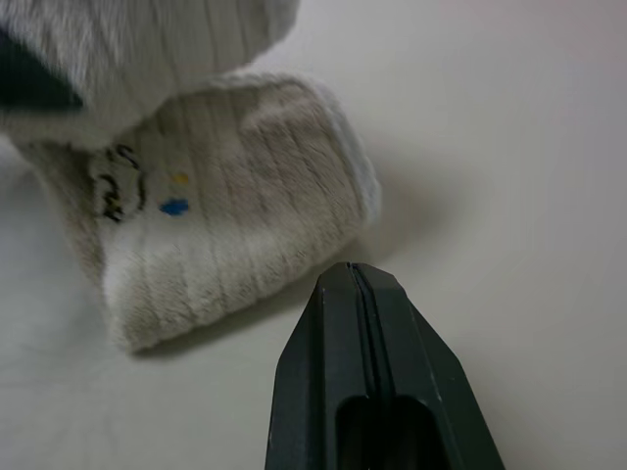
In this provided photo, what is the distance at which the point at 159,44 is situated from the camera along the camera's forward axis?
0.110 meters

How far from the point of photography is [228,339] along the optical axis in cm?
13.2

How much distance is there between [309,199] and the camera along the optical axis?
132mm

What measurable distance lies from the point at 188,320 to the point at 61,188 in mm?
69

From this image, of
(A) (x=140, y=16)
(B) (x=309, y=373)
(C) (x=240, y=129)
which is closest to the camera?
(B) (x=309, y=373)

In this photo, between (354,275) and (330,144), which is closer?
(354,275)

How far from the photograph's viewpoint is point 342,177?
0.134 m

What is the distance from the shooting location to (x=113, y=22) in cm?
10.1

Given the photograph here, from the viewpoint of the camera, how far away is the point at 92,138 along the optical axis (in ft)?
0.392

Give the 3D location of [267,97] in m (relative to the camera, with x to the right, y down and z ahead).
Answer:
(-0.015, -0.051, 0.142)

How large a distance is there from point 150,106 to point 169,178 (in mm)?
27

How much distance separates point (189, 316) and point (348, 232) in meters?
0.059

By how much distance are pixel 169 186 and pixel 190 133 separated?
23mm

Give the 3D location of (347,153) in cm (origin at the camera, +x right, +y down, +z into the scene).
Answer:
(1.3, -2.9, 13.5)

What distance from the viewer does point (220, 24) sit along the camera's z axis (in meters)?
0.117

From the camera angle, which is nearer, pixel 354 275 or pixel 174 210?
pixel 354 275

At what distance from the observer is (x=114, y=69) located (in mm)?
107

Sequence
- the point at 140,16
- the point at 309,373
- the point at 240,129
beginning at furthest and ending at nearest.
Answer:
1. the point at 240,129
2. the point at 140,16
3. the point at 309,373

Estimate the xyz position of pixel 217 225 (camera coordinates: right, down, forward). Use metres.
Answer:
(-0.031, -0.003, 0.133)

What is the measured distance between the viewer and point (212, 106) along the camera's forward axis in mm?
146

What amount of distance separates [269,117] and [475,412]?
11.3 cm

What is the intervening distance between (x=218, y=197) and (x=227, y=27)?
5.3cm

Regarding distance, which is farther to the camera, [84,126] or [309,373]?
[84,126]
